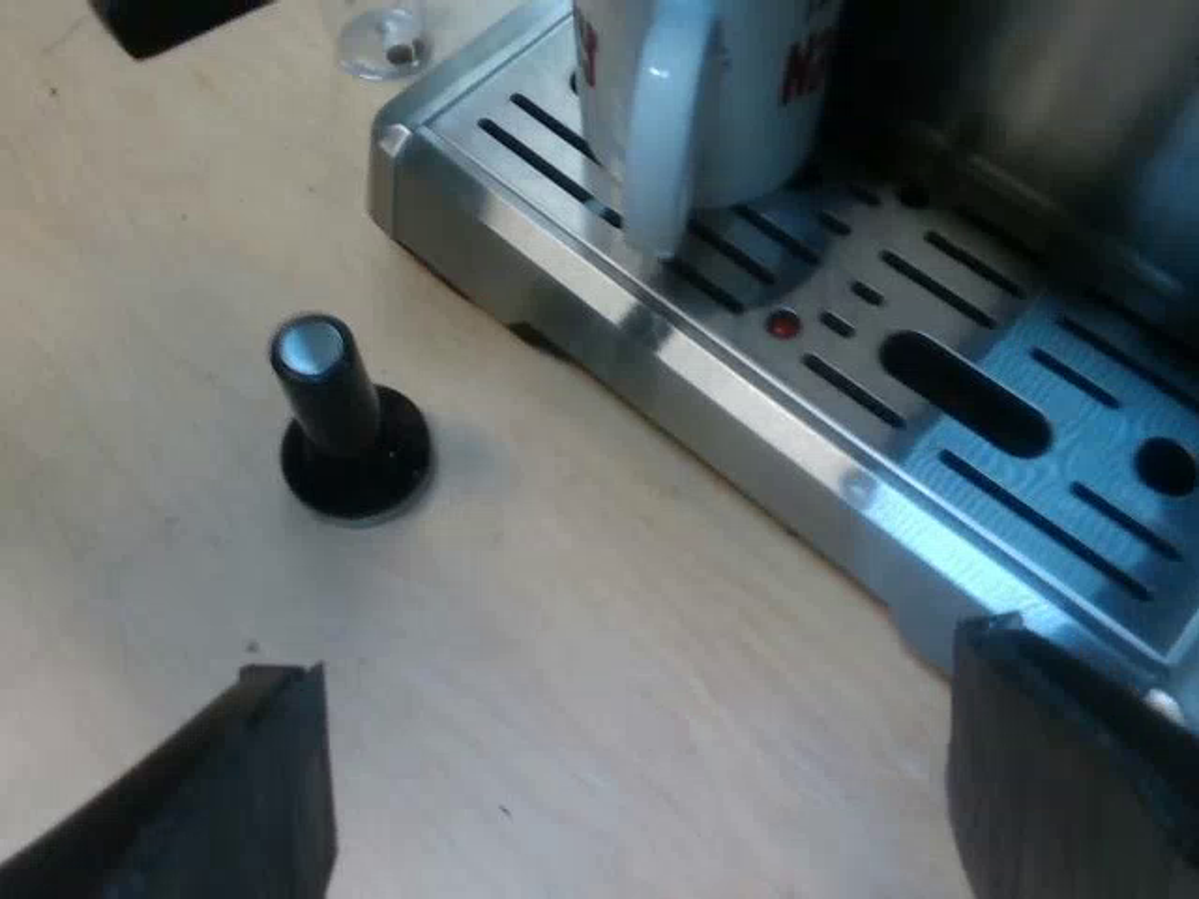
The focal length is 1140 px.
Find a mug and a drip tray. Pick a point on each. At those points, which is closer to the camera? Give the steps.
Mug: at (750, 94), depth ≈ 32.8 cm
Drip tray: at (619, 356), depth ≈ 36.5 cm
Comparison: 32.8 < 36.5
Answer: mug
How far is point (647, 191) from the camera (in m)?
0.302
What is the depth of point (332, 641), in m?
0.362
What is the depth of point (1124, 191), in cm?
34.4
